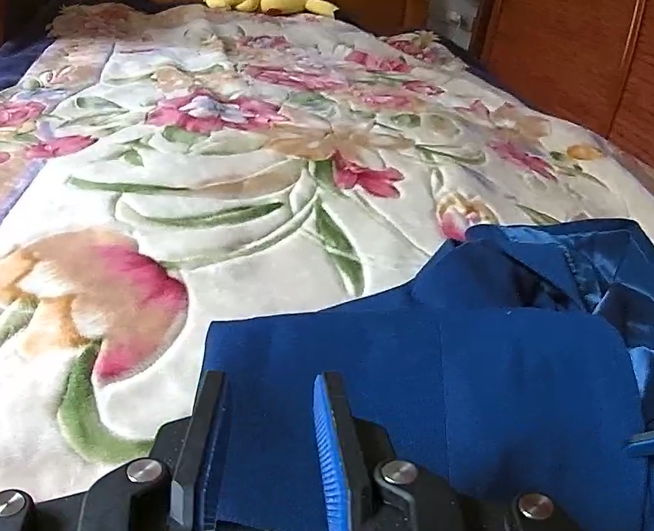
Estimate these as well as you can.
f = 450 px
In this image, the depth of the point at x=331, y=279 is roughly 341mm.
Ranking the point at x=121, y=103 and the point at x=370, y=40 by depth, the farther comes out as the point at x=370, y=40.
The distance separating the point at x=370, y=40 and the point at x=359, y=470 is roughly 1402mm.
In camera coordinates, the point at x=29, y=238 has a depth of 301mm.
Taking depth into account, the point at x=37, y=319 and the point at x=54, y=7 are 1273mm apart.
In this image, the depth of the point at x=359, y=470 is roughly 80mm.
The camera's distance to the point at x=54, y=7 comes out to 1012mm.
